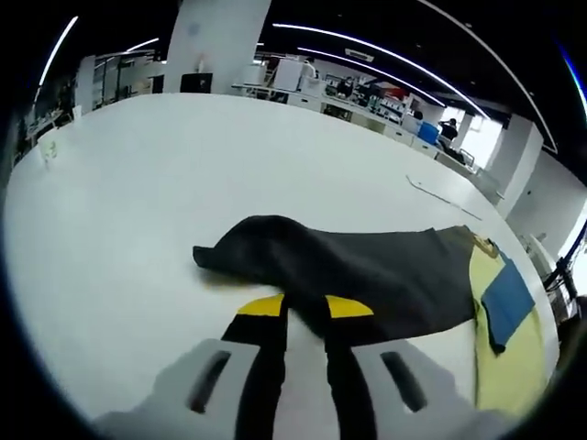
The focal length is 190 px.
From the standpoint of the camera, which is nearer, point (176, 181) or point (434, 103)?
point (176, 181)

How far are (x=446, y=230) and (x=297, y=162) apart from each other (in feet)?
0.892

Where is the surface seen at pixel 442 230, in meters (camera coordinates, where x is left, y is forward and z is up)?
(-0.223, 0.250, -0.023)

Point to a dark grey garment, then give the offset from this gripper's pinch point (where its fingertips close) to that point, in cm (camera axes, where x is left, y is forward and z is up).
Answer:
(367, 275), offset (-5.2, 1.3, 0.5)

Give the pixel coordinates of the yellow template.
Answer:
(499, 367)

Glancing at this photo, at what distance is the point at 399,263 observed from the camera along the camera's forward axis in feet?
0.561

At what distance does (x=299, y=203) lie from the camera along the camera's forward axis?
219mm

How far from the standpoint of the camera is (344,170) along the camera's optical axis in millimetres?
332

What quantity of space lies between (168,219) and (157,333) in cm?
10.6

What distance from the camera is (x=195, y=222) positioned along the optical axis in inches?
6.21

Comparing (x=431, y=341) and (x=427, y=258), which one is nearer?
(x=431, y=341)

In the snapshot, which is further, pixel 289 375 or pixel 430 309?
pixel 430 309

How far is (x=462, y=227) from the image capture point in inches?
11.04

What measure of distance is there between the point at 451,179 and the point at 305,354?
0.870 m

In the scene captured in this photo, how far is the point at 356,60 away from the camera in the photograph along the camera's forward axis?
15.121 feet

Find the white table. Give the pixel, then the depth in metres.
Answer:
(183, 166), 0.225 metres

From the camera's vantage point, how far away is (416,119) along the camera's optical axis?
2179mm

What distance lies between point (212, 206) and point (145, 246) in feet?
0.259

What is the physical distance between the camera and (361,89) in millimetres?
4733

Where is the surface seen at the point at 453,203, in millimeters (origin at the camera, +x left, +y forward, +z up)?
(-382, 381, 30)
